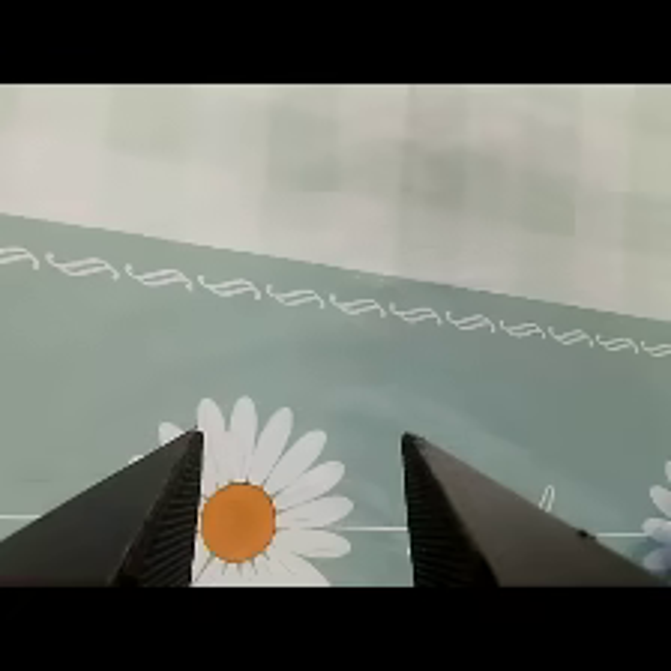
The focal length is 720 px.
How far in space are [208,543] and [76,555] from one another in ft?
0.903

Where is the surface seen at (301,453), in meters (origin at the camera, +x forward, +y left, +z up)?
(0.359, 0.006, -0.053)

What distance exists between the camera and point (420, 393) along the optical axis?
0.386m

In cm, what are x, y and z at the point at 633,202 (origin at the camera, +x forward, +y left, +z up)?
(44.9, -20.0, 9.1)

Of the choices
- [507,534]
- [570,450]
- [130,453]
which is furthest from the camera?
[570,450]

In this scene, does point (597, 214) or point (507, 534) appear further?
point (597, 214)

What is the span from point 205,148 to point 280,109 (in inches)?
1.81

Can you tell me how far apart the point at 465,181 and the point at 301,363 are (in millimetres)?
144

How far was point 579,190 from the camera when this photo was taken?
1.426 ft

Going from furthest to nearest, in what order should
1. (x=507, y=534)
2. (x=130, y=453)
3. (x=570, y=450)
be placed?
1. (x=570, y=450)
2. (x=130, y=453)
3. (x=507, y=534)

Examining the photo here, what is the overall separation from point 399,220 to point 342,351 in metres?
0.080

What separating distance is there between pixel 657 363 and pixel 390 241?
19.5 cm

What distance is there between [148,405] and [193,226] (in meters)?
0.089

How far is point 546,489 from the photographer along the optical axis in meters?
0.411

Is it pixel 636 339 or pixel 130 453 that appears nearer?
pixel 130 453

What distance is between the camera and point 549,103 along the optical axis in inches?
16.96

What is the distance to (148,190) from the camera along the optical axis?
0.343 m

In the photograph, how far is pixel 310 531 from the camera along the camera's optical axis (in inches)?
14.07

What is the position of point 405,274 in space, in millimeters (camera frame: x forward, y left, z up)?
(389, -50, 40)

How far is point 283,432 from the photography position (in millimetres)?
357

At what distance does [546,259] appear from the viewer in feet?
1.386

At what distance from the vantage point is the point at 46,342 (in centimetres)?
32.1

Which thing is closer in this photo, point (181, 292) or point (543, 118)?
point (181, 292)
